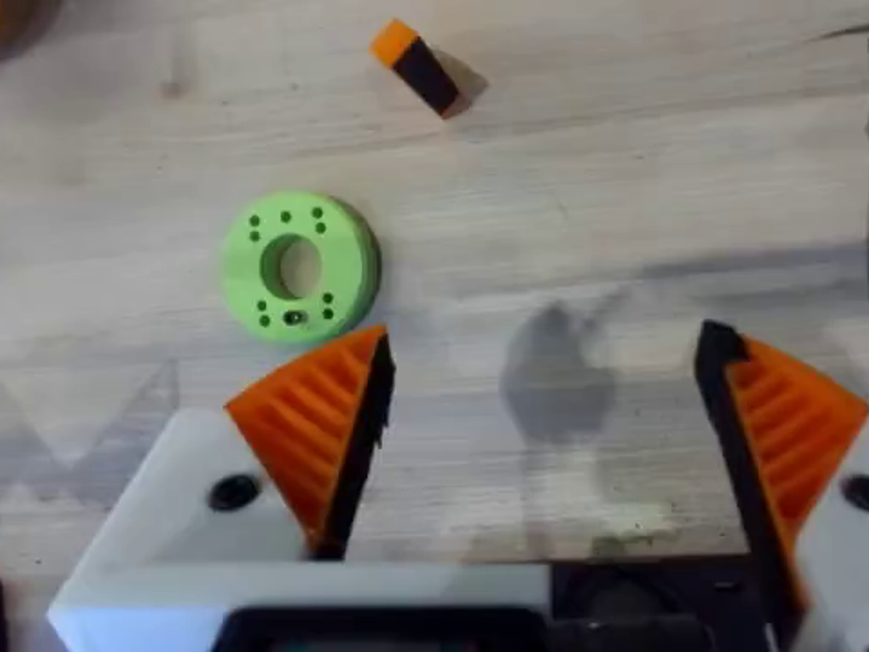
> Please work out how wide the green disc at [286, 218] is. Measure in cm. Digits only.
9.0
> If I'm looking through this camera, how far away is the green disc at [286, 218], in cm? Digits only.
38.0
